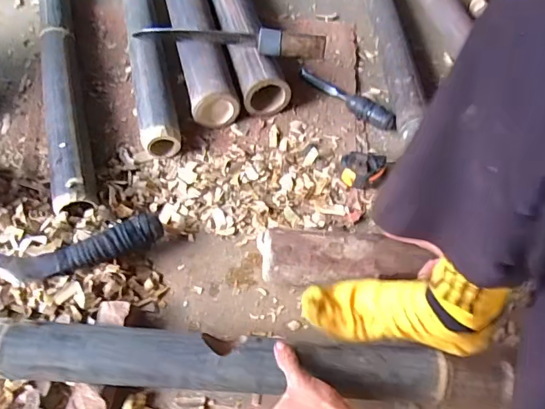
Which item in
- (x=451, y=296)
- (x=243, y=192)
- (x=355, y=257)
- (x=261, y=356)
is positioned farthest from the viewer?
(x=243, y=192)

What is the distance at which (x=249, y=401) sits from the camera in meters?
0.547

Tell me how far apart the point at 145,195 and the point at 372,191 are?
342mm

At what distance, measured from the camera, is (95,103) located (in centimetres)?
77.3

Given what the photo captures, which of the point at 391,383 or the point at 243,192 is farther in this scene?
the point at 243,192

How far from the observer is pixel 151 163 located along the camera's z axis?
0.715 meters

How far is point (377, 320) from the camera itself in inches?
19.66

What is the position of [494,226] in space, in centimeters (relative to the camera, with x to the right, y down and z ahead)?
(14.5, 1.4, 29.5)

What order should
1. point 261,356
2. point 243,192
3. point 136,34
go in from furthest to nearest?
point 136,34 > point 243,192 > point 261,356

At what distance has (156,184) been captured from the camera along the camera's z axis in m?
0.693

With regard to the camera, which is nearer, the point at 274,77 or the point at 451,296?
the point at 451,296

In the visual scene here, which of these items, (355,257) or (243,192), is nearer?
(355,257)

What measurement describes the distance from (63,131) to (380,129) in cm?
49.6

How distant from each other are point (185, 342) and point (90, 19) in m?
0.708

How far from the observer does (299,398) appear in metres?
0.452

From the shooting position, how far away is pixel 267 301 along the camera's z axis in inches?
24.29

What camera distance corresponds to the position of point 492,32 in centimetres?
22.3

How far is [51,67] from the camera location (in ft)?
2.470

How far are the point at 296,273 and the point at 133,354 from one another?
8.44 inches

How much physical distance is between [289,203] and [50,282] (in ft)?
1.098

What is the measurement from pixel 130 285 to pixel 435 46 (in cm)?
70.9

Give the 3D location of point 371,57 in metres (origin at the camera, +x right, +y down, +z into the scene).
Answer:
(0.192, -0.284, 0.878)

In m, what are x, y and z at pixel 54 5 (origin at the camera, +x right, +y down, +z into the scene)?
(-0.385, -0.352, 0.822)
